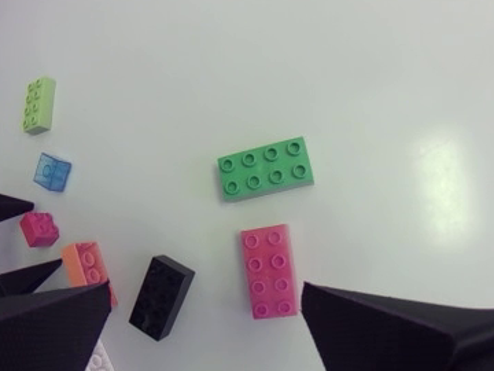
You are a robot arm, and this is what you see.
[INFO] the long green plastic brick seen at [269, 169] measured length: 2.5 inches
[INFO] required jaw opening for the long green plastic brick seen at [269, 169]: 1.3 inches
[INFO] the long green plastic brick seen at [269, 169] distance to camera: 8.2 inches
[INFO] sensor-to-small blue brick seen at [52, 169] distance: 11.1 inches
